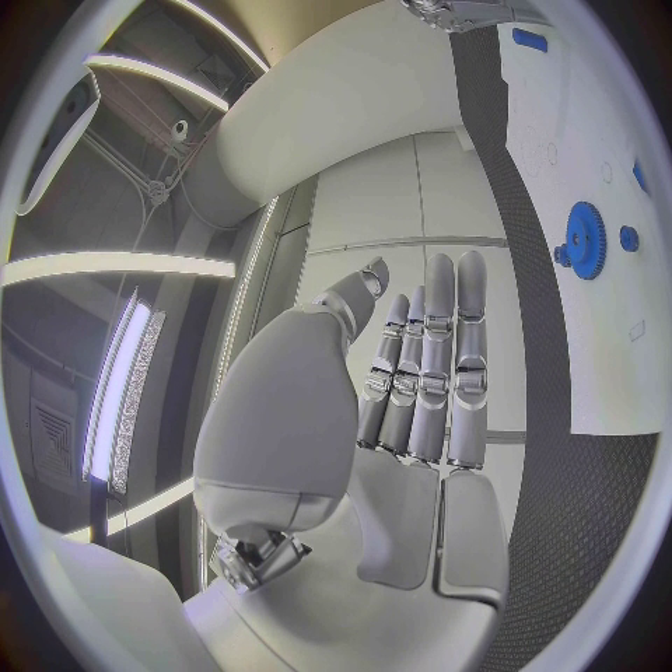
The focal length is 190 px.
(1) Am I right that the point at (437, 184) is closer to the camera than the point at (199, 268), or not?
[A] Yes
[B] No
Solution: A
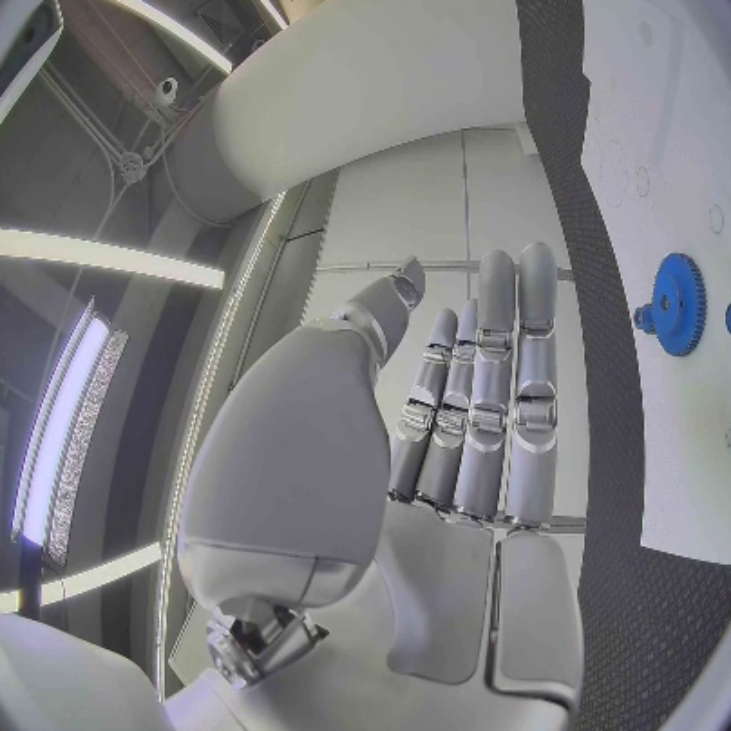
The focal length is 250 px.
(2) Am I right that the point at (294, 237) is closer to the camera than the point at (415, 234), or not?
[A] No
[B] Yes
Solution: A
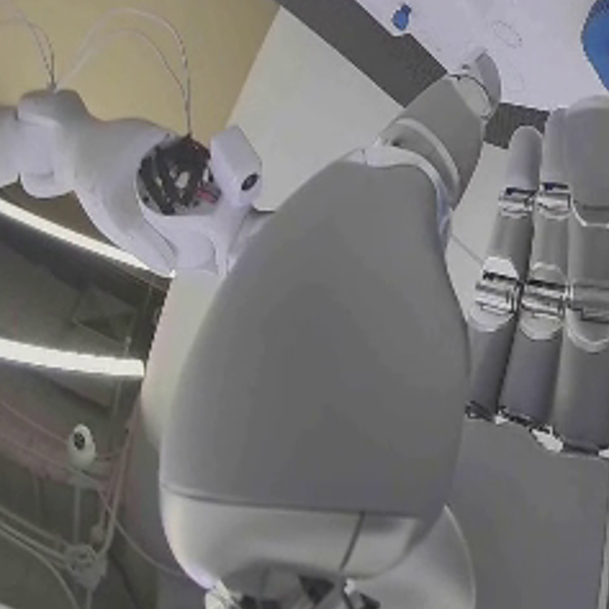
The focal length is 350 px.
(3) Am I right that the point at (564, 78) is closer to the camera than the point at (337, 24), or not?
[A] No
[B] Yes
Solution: B
